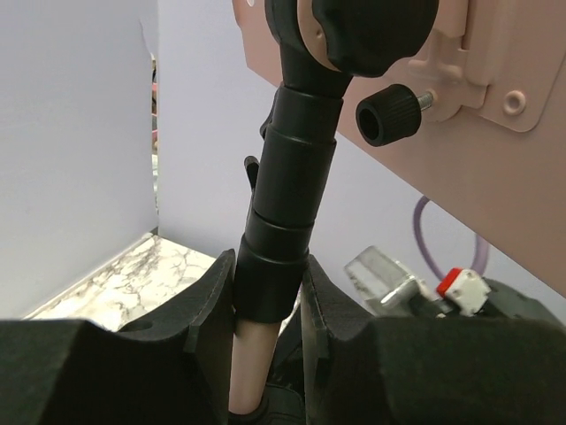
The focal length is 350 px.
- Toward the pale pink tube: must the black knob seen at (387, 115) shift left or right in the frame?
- Left.
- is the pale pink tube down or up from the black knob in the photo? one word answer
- Down.
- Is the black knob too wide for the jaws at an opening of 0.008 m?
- Yes.
